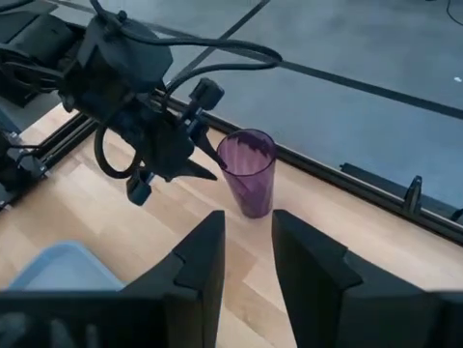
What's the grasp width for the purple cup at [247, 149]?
7.6 centimetres.
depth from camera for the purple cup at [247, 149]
51.9 centimetres.
